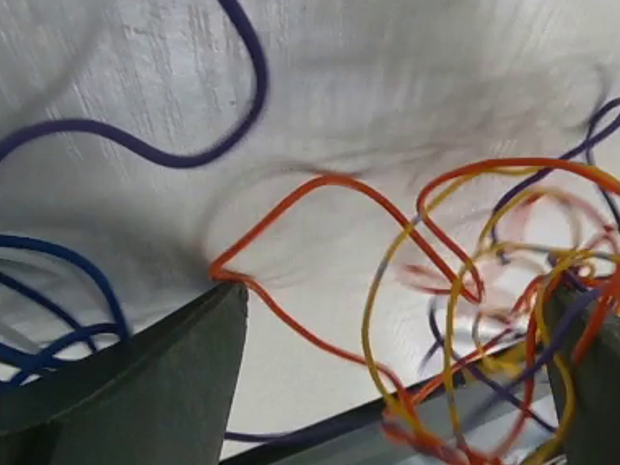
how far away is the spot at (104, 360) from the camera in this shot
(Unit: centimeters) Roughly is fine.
About 10 cm
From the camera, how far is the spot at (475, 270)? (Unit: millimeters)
About 198 mm
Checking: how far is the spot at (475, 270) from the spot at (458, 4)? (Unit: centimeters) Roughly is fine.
About 11 cm
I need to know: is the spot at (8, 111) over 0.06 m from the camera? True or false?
True
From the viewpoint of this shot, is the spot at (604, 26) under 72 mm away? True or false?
False
